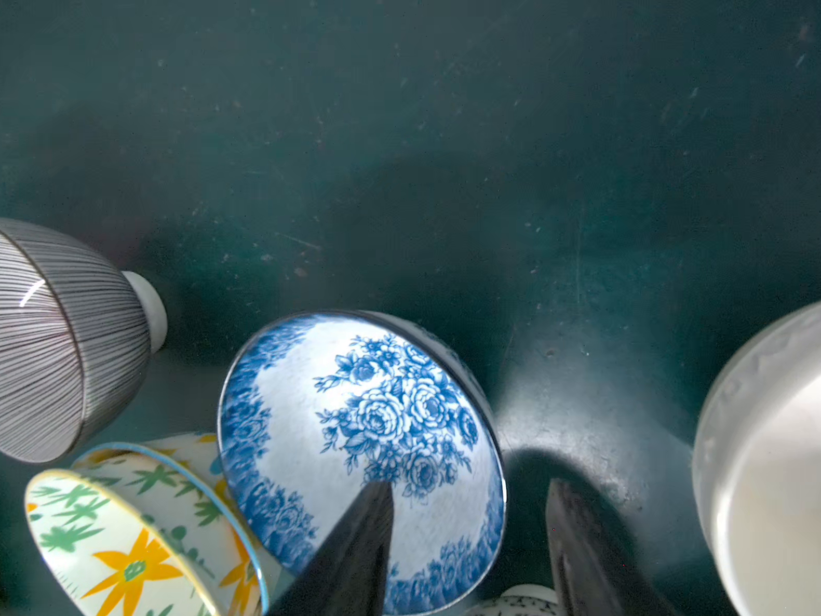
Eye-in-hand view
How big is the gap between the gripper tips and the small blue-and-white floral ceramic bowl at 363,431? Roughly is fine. 9 centimeters.
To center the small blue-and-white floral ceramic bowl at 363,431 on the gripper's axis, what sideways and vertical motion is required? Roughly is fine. Left 5 centimeters and down 4 centimeters.
